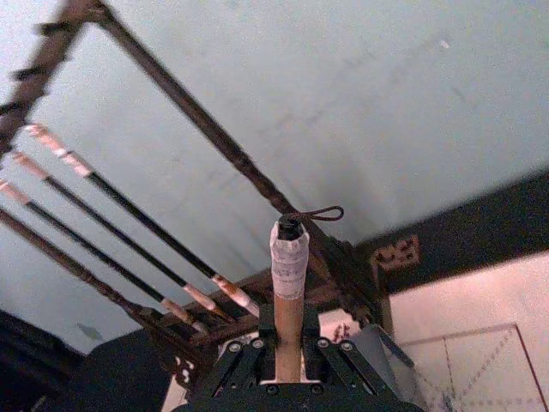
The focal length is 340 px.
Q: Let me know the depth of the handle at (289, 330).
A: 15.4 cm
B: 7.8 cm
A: A
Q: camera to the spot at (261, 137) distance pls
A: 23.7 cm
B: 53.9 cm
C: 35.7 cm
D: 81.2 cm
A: C
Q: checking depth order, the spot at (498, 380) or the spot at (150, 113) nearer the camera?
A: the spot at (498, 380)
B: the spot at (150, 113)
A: A
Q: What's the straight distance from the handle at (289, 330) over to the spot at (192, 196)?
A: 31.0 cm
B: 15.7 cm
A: A
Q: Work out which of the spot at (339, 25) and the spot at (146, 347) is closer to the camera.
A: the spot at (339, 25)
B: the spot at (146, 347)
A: A
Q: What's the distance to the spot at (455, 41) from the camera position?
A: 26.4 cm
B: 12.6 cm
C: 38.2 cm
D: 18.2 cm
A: A
